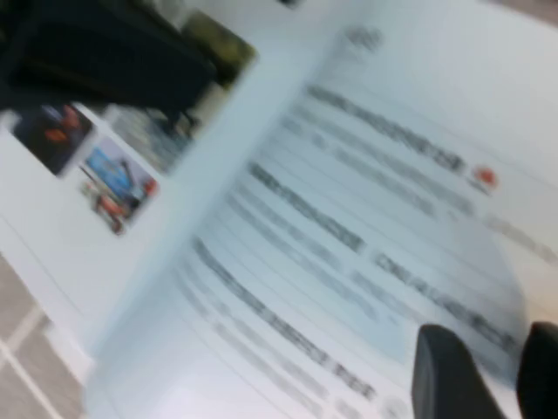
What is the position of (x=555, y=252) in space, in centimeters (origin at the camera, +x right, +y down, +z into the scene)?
(7.4, 0.8, 14.1)

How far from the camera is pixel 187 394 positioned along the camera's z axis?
0.18 meters

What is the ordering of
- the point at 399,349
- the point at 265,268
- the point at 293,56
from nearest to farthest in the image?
the point at 399,349 < the point at 265,268 < the point at 293,56

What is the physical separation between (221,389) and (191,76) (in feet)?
0.37

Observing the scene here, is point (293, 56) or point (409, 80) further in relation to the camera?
point (293, 56)

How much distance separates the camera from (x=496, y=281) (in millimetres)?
145

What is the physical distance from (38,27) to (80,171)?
78mm

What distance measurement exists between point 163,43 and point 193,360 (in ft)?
0.36

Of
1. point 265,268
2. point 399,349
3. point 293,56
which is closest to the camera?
point 399,349

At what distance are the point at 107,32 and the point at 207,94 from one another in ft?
0.16

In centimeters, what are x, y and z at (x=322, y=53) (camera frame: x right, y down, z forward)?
(1.7, -6.1, 19.2)

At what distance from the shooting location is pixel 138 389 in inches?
7.61

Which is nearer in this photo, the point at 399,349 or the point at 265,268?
the point at 399,349

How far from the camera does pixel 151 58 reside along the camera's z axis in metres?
0.18

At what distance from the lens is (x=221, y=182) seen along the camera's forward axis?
0.657ft

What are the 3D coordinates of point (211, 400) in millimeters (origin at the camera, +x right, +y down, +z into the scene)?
(-22, 59, 176)

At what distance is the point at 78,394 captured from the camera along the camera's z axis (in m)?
0.21

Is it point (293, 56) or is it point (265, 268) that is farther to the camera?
point (293, 56)

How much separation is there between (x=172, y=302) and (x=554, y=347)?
0.13 meters

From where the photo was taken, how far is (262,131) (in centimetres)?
19.5

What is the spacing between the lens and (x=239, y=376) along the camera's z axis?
17.3 centimetres

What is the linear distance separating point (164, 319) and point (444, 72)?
0.419 ft

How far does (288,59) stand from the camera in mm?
200
